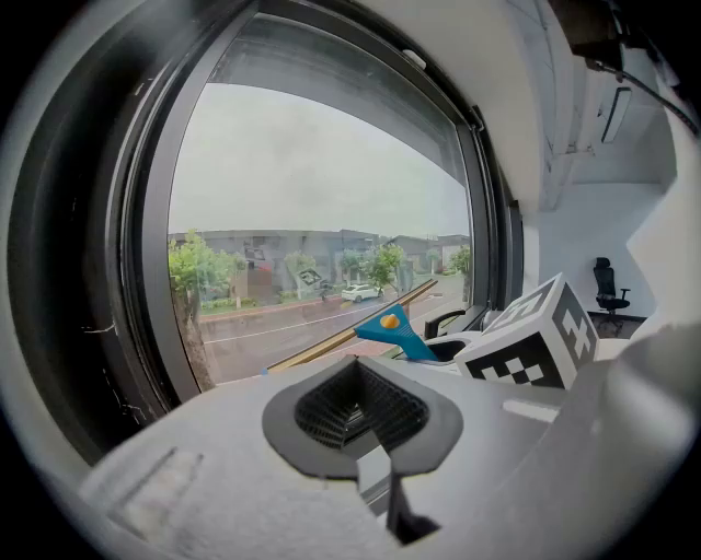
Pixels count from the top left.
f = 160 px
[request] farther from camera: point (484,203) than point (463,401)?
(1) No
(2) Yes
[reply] (2)
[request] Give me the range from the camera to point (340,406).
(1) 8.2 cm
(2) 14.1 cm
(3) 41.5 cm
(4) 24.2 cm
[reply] (1)
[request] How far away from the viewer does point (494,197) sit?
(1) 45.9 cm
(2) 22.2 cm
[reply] (1)
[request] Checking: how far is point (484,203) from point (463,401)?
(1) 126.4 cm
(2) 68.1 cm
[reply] (2)
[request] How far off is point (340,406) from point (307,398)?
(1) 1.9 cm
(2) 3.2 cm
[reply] (2)
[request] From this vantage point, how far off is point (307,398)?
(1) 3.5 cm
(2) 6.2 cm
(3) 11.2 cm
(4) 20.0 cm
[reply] (2)
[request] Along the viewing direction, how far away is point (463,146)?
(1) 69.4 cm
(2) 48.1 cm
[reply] (2)
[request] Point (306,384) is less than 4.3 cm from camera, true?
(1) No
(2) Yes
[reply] (1)
